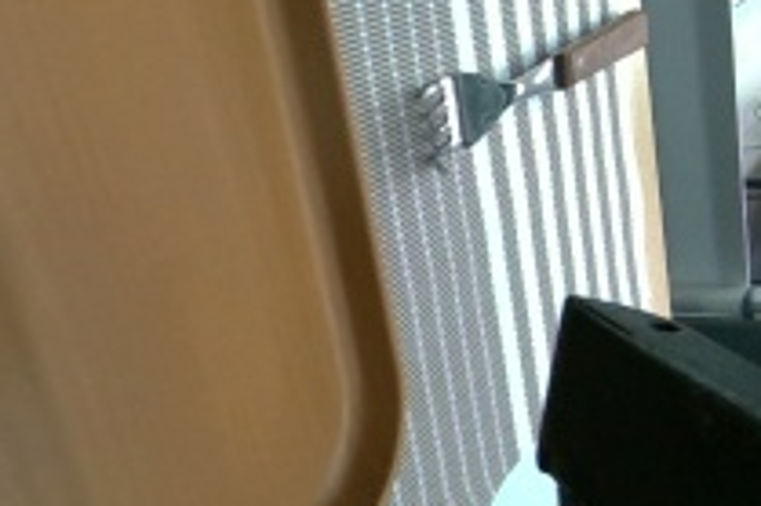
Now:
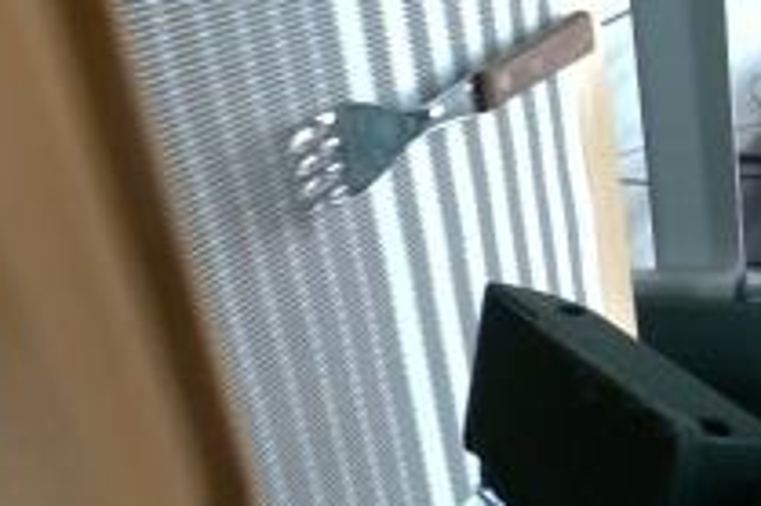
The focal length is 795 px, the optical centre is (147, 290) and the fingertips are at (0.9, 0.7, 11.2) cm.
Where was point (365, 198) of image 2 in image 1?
[469, 155]
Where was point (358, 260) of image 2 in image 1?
[463, 208]
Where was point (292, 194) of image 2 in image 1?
[417, 145]
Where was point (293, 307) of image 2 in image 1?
[415, 241]
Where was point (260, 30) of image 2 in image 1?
[397, 5]
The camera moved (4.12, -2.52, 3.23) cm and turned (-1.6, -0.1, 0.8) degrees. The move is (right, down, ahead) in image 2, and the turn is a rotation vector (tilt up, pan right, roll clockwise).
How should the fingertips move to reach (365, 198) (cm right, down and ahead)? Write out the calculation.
Same point in image 1: (469, 155)
Lens distortion: small
With the camera's turn undone = (469, 155) rotated by (1.6, 0.1, -0.8) degrees = (470, 127)
Parallax in x = 470 - 365 = 105 px
Pixels from centre = 470 - 147 = 323 px
Depth = (focal length · move right - pixels from centre · move ahead) / parallax = (795 · 4.12 - 323 · 3.23) / 105 = (3275.4 - 1043.29) / 105 = 2232.11 / 105 = 21.3 cm
Right of the camera = (x - centre x) · depth / focal length = (365 - 147) · 21.3 / 795 = 5.8 cm
Down from the camera = (y - centre y) · depth / focal length = (198 - 290) · 21.3 / 795 = -2.5 cm
Offset = (right, down, depth) - fingertips = (5.8, -2.5, 21.3) - (0.9, 0.7, 11.2) = (4.9, -3.2, 10.1) cm
Between the fingers? no
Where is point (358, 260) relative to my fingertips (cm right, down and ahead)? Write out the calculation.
Same point in image 1: (463, 208)
Lens distortion: small
With the camera's turn undone = (463, 208) rotated by (1.6, 0.1, -0.8) degrees = (464, 181)
Parallax in x = 464 - 358 = 106 px
Pixels from centre = 464 - 147 = 317 px
Depth = (focal length · move right - pixels from centre · move ahead) / parallax = (795 · 4.12 - 317 · 3.23) / 106 = (3275.4 - 1023.91) / 106 = 2251.49 / 106 = 21.2 cm
Right of the camera = (x - centre x) · depth / focal length = (358 - 147) · 21.2 / 795 = 5.6 cm
Down from the camera = (y - centre y) · depth / focal length = (260 - 290) · 21.2 / 795 = -0.8 cm
Offset = (right, down, depth) - fingertips = (5.6, -0.8, 21.2) - (0.9, 0.7, 11.2) = (4.7, -1.5, 10.0) cm
Between the fingers? no
